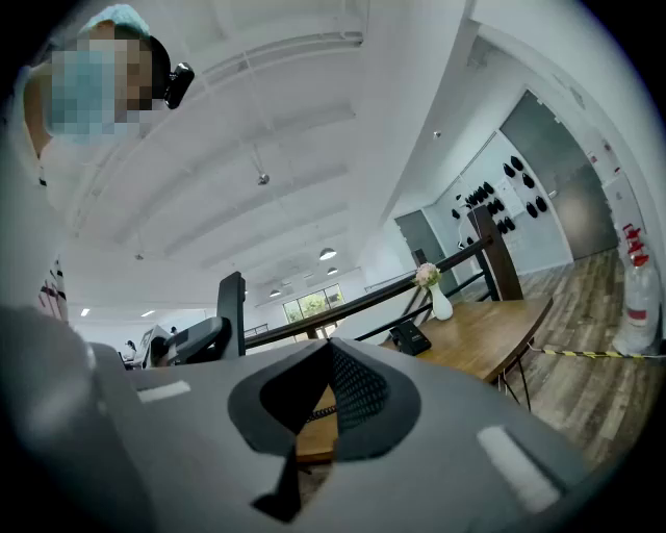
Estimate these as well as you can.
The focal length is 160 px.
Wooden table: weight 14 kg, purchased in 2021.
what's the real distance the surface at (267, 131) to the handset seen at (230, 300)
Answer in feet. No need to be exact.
10ft
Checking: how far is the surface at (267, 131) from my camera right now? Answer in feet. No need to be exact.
7ft
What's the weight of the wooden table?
14 kg
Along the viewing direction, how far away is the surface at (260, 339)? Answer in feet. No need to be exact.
4ft
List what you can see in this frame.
A person in a mask and hair cover, a wooden table with a vase and a black desk phone, a dark railing, fire extinguishers, hanging dark items on a wall, ceiling lights and a grey gripper.
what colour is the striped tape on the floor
Yellow and black
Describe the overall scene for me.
It's a wide fisheye view of a bright indoor space with a white ceiling and a wood-look floor, with the grey gripper filling the bottom of the frame. A wooden table stands by a dark railing, and someone wearing a face mask leans in at the top left. Doors and a wall with rows of dark items are on the right.
